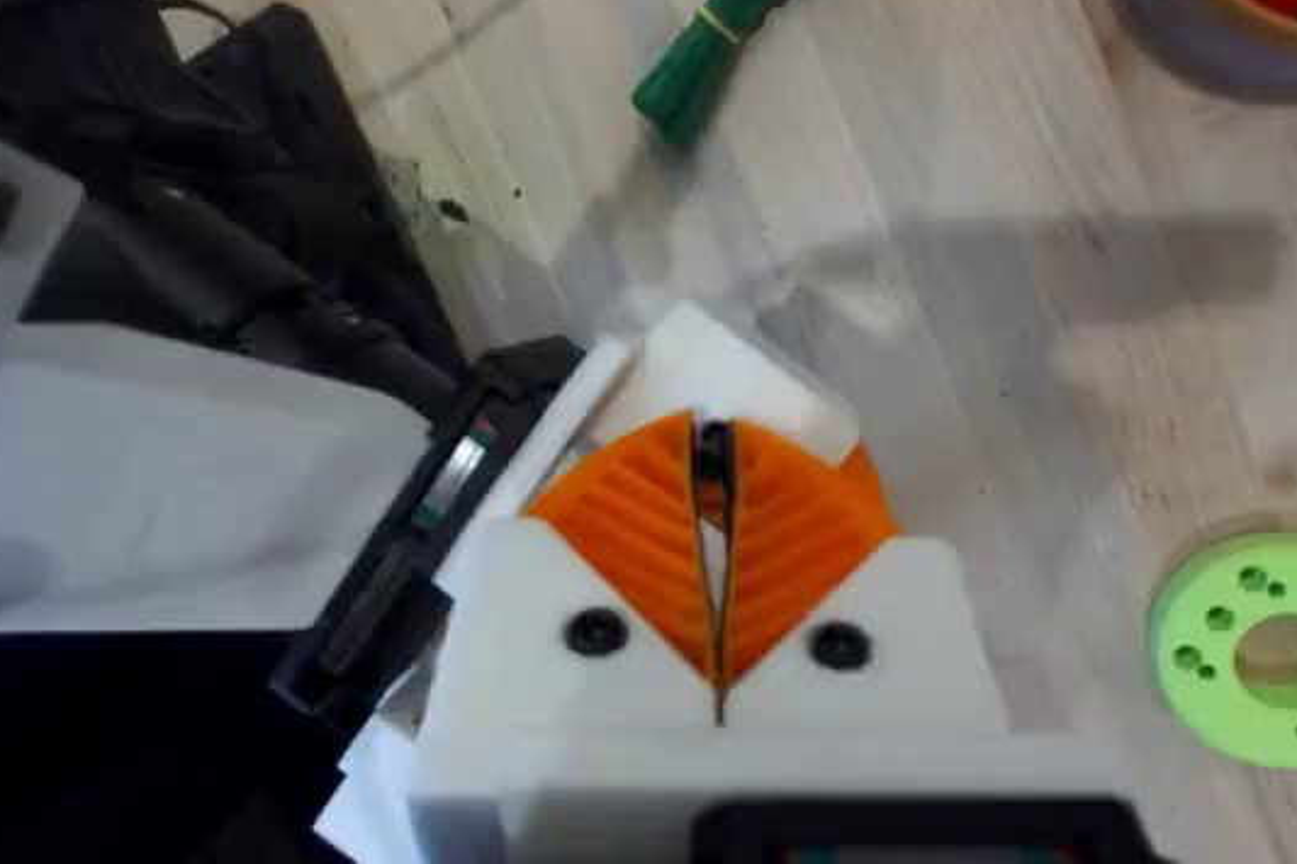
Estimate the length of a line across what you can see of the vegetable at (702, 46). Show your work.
Physical size ≈ 2.4 cm
Edges: (681, 32), (731, 66)
Size in the image = √((731 − 681)² + (66 − 32)²) = 60 px
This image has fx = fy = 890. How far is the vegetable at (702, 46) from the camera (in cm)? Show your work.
Depth = focal length × physical size ÷ size in the image = 890 × 2.4 ÷ 60 = 35.6 cm
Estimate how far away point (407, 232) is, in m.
0.403
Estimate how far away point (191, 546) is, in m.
0.172
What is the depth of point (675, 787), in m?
0.100
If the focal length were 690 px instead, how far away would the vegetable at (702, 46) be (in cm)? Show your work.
Depth = focal length × physical size ÷ size in the image = 690 × 2.4 ÷ 60 = 27.6 cm
